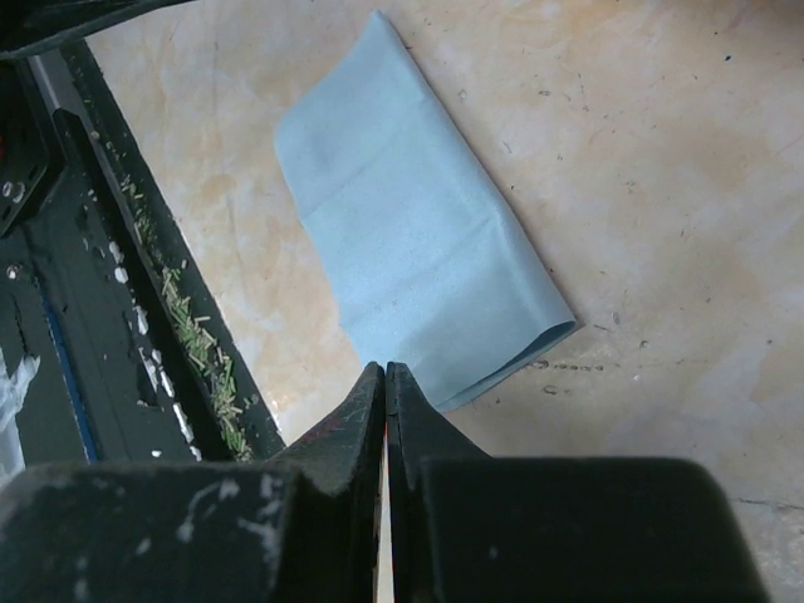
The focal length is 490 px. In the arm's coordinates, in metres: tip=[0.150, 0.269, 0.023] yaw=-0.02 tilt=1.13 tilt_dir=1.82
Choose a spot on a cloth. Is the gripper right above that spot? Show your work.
Cloth: at (442, 285)
Where the gripper would land: (414, 374)
Error right in the image: about 0.011 m
Error up in the image: about 0.029 m
Image right, in the arm's axes = (cos(yaw), sin(yaw)) = (cos(-0.02), sin(-0.02)) = (1.000, -0.020)
Image up, in the arm's axes = (-sin(yaw), cos(yaw)) = (0.020, 1.000)
Move = error right * image right + error up * image up = 0.011 * (1.000, -0.020) + 0.029 * (0.020, 1.000) = (0.012, 0.029) m
Goal = tip + move = (0.150, 0.269) + (0.012, 0.029) = (0.162, 0.298) m
Distance to move = sqrt(0.012^2 + 0.029^2) = 0.031 m
Lined up (within 0.02 m)? 0.031 >= 0.02, so no
